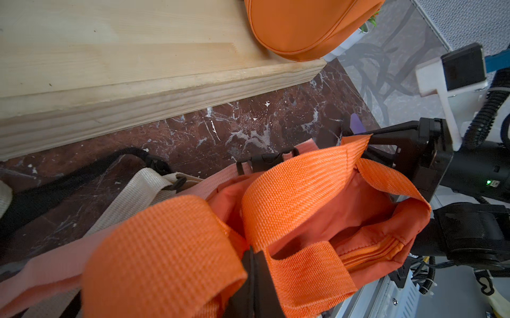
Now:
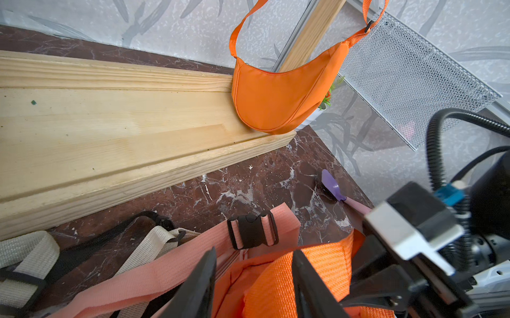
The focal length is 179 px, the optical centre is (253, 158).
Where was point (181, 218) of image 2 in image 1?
[182, 160]
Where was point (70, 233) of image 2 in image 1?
[26, 172]
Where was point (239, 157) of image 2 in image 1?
[255, 87]
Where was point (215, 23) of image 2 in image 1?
out of view
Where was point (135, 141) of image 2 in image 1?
[111, 53]
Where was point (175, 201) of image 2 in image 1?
[173, 138]
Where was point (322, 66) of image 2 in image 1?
out of view
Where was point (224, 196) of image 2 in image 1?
[235, 137]
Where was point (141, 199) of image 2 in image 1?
[126, 132]
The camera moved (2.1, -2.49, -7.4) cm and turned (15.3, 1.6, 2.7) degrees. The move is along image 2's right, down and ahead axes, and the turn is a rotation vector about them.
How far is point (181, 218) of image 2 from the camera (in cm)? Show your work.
Same point in image 1: (182, 160)
Lens distortion: small
Corrected for the turn = (182, 160) rotated by (-15.3, -1.6, -2.7) degrees = (174, 213)
Shift in x = 174 - 181 = -7 px, too small to triangulate
Depth: about 28.4 cm
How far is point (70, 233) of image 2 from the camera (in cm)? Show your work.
Same point in image 1: (26, 172)
Lens distortion: small
Corrected for the turn = (26, 172) rotated by (-15.3, -1.6, -2.7) degrees = (-2, 236)
Shift in x = -2 - 70 = -72 px
Pixels from centre = -2 - 253 = -255 px
Depth = (focal length * move right - pixels from centre * move ahead) / shift = (179 * 2.1 - (-255) * (-7.4)) / (-72) = (375.9 - 1887) / (-72) = -1511.1 / (-72) = 21.0 cm
